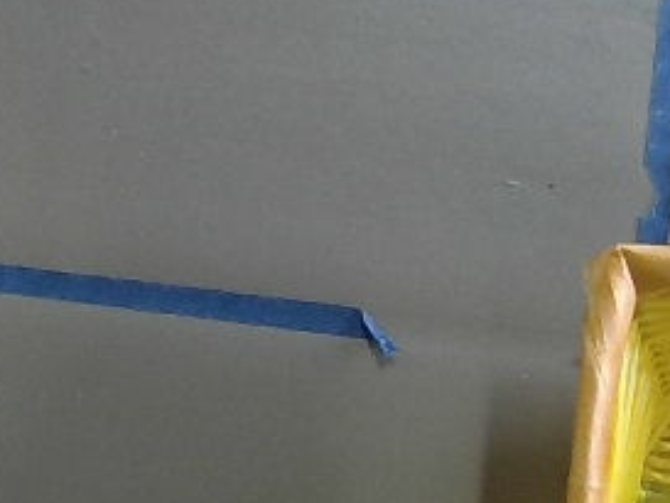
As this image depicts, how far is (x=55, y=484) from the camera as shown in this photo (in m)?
0.37

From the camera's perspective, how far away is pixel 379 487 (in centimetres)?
37.3

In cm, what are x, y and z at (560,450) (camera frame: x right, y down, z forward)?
(7.1, 6.3, 37.3)

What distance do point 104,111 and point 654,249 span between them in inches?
7.39

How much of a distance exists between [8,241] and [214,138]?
8.0 centimetres

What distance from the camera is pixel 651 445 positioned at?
1.179ft

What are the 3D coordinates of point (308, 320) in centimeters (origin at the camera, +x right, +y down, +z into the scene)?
(-0.9, 2.3, 37.9)

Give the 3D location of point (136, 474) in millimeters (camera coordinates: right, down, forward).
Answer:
(-66, 74, 374)

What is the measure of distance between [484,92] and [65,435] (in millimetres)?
182

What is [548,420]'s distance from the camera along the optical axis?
374 millimetres

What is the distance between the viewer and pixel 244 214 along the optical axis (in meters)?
0.38

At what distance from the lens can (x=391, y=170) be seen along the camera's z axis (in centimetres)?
38.5

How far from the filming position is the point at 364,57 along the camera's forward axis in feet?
1.28

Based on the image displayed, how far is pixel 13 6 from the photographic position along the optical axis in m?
0.39

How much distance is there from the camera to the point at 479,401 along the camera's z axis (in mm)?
375

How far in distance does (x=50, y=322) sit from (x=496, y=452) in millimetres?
154

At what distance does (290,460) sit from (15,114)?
6.00 inches

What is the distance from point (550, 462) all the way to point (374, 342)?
6.7 centimetres
